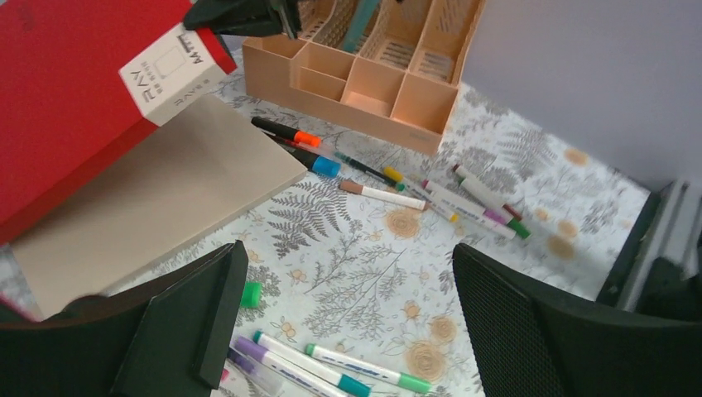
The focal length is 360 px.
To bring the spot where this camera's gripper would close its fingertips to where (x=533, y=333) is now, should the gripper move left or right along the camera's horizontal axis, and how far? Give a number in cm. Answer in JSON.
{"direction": "right", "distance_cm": 4.4}

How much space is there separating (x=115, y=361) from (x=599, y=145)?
800mm

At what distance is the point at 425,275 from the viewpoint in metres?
0.424

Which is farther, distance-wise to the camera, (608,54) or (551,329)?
(608,54)

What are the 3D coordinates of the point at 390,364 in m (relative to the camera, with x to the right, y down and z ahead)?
(0.038, 0.162, 0.355)

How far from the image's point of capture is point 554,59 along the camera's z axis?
64.4 cm

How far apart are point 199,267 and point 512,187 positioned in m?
0.522

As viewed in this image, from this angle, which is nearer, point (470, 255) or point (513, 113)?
point (470, 255)

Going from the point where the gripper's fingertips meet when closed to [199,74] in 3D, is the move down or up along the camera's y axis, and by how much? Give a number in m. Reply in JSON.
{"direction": "up", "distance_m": 0.131}

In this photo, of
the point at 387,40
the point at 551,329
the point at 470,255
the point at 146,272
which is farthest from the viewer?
the point at 387,40

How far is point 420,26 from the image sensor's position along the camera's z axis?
0.713 metres

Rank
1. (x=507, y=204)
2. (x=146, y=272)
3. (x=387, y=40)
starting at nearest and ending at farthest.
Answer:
1. (x=146, y=272)
2. (x=507, y=204)
3. (x=387, y=40)

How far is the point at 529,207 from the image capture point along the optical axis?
52.0 centimetres

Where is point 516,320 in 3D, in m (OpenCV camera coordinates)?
(0.042, 0.030, 0.090)

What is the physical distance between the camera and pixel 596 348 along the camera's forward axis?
61 millimetres

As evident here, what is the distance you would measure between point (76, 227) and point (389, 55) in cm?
60.3

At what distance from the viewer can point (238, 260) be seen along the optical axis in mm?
137

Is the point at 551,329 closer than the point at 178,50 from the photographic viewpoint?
Yes

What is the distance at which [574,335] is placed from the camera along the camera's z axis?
67 mm

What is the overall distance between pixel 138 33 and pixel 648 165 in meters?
0.798

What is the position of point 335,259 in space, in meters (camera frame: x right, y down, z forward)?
(-0.020, 0.067, 0.420)

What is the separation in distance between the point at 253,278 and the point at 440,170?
1.030ft

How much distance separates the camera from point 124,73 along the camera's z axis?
0.326 m

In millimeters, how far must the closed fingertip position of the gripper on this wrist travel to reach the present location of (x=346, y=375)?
235

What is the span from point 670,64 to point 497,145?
0.280m

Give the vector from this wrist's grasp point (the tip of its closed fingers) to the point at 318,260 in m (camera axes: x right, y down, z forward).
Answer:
(-0.038, 0.050, 0.267)

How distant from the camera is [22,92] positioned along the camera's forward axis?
1.121 feet
